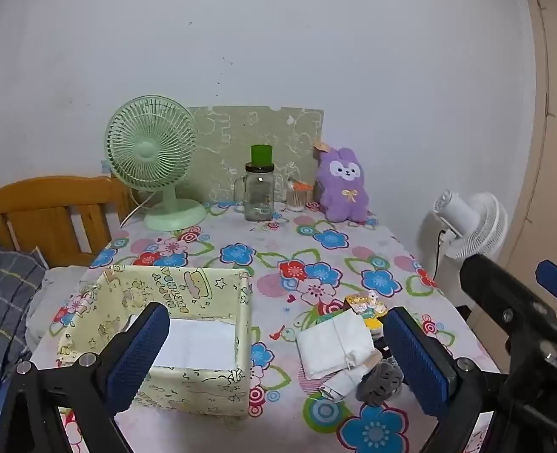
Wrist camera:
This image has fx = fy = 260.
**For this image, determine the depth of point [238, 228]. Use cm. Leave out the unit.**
63.1

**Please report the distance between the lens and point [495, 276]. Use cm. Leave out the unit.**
7.9

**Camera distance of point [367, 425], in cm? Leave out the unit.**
21.8

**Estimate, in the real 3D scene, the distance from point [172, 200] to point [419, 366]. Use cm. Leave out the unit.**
66.5

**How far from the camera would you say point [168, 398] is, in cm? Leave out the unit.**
20.7

